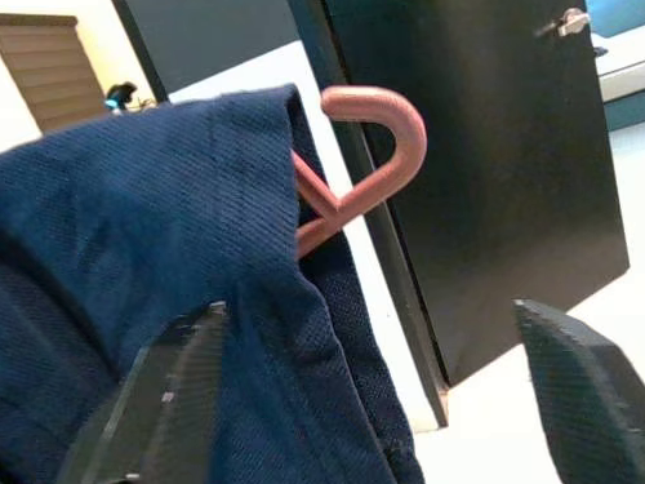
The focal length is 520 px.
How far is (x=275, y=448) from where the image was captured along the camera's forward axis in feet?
0.395

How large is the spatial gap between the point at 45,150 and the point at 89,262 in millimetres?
27

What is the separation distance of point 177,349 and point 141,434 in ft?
0.055

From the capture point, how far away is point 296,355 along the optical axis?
0.108 metres

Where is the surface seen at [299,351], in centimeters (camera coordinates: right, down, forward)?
(-0.5, 2.2, 10.7)

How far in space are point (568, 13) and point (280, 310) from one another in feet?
4.675

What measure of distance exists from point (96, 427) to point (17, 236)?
0.212 feet

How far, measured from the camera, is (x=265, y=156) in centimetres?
11.5

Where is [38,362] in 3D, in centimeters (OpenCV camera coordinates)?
(-5.8, 2.4, 10.6)

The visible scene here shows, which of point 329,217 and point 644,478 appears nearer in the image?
point 644,478

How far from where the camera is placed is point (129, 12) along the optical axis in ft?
3.176

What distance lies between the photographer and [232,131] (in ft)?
0.383

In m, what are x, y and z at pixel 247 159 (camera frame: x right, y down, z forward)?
(-0.017, -0.018, 0.115)

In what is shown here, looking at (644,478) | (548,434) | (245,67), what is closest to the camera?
(644,478)

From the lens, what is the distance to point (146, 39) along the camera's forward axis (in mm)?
989

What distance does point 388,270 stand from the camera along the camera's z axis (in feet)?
3.601

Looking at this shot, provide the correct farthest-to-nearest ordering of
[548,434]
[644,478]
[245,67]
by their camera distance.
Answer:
1. [245,67]
2. [548,434]
3. [644,478]

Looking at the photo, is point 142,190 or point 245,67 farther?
point 245,67

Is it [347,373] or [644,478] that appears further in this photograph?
[347,373]

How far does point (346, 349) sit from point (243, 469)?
0.036 meters

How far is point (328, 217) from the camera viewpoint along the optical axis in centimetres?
12.2

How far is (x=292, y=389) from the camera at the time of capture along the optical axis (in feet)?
0.373

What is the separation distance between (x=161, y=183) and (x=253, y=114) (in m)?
0.026
